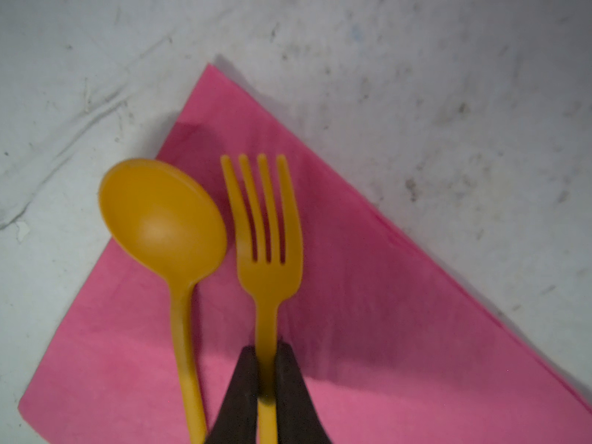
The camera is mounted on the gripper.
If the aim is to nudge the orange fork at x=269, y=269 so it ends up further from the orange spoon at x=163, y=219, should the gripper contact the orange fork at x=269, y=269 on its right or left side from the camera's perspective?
left
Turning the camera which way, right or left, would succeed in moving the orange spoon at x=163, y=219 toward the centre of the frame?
left
